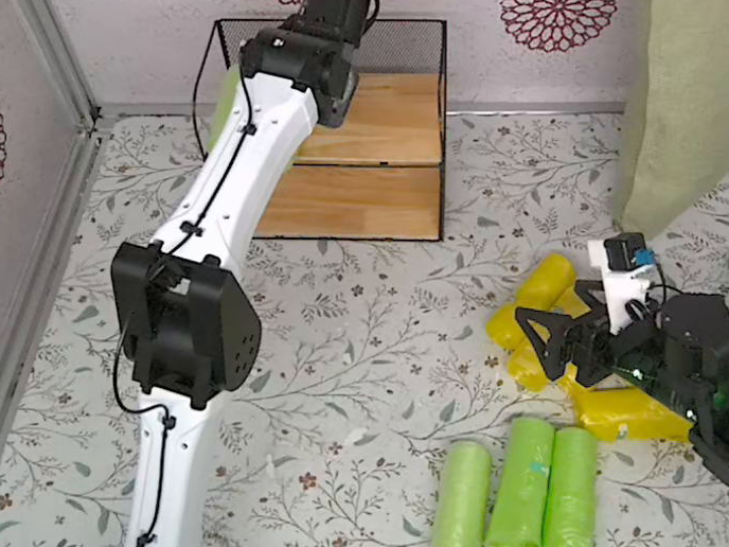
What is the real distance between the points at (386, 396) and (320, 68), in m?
0.439
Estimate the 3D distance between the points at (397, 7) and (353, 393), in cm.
55.0
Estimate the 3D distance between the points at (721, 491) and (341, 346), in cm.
46.4
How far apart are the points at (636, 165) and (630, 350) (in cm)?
33.3
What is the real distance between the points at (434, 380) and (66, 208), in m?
0.615
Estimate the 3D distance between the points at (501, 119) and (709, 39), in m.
0.429
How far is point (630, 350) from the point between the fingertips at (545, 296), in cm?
12.8
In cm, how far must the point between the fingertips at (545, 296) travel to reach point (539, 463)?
18.0
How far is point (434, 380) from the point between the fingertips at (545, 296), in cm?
20.0
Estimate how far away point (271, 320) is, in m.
1.003
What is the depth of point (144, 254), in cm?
58.1
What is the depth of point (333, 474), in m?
0.878
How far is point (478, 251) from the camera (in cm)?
107.2
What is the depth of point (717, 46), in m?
0.860
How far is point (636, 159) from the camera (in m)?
0.995
